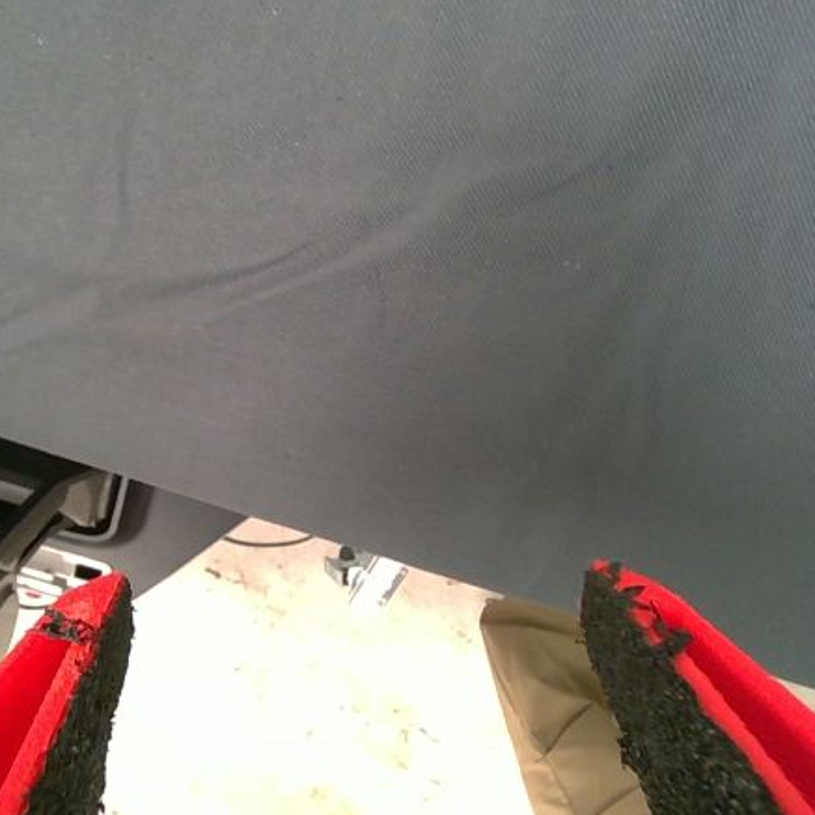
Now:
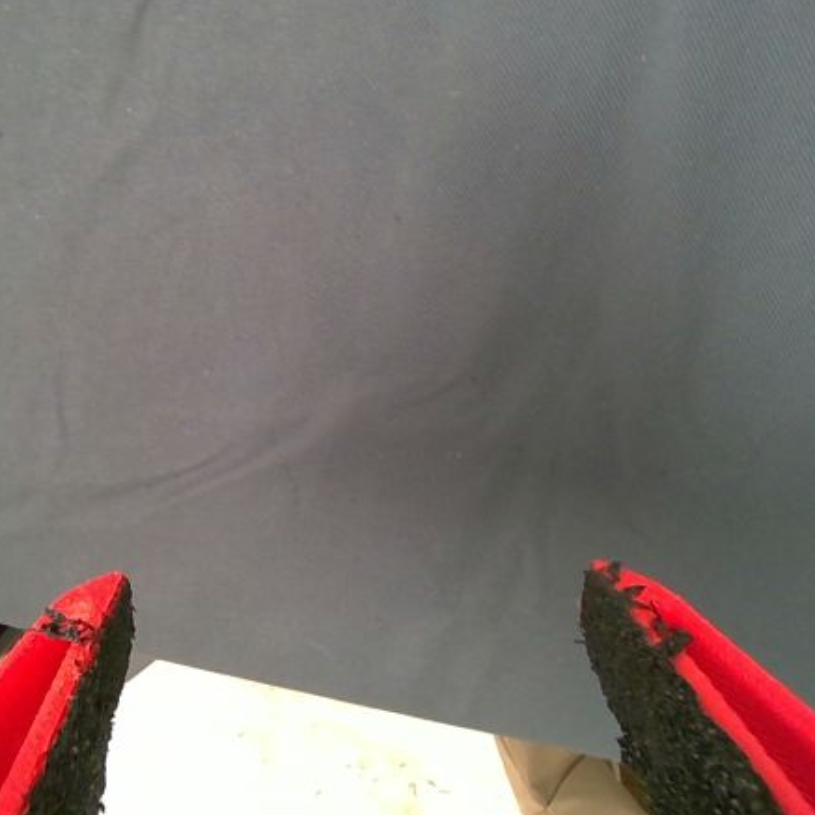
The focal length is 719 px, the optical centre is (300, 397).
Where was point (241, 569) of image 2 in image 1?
[310, 394]
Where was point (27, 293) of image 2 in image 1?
[97, 25]
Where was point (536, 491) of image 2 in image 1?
[659, 317]
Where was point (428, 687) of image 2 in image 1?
[501, 549]
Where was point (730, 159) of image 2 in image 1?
out of view
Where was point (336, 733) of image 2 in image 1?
[332, 676]
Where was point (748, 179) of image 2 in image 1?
out of view
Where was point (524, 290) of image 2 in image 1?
[686, 54]
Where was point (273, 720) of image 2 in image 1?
[270, 659]
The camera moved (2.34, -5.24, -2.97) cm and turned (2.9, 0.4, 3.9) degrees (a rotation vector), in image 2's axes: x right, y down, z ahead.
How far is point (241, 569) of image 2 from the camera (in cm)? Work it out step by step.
Same point in image 1: (310, 394)
Lens distortion: small
Corrected for the turn = (310, 394) rotated by (-2.9, -0.4, -3.9) degrees = (306, 430)
Disparity in y = 430 - 569 = -139 px
Pixels from centre = 430 - 397 = 33 px
Depth = (focal length × move down - pixels from centre × move ahead) / disparity = (719 × (-5.24) - 33 × (-2.97)) / (-139) = (-3767.56 - (-98.01)) / (-139) = -3669.55 / (-139) = 26.4 cm
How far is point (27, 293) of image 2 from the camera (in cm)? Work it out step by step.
Same point in image 1: (97, 25)
Lens distortion: small
Corrected for the turn = (97, 25) rotated by (-2.9, -0.4, -3.9) degrees = (73, 84)
Disparity in y = 84 - 293 = -209 px
Pixels from centre = 84 - 397 = -313 px
Depth = (focal length × move down - pixels from centre × move ahead) / disparity = (719 × (-5.24) - (-313) × (-2.97)) / (-209) = (-3767.56 - 929.61) / (-209) = -4697.17 / (-209) = 22.5 cm
